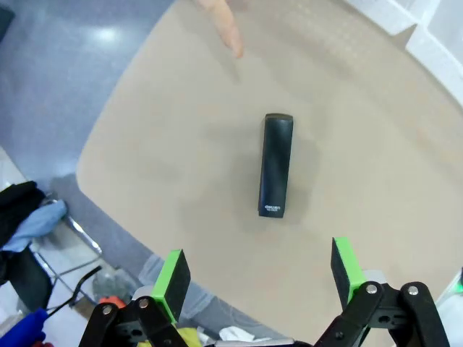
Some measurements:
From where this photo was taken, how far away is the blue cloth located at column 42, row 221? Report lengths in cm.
123.8

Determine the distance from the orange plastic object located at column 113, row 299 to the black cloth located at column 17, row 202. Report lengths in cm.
78.9

